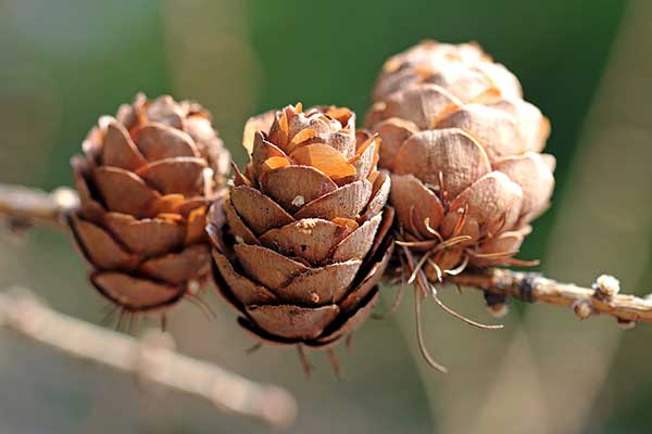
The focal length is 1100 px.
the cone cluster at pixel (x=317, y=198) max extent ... 5.8 centimetres
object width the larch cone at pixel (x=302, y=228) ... 2.1 centimetres
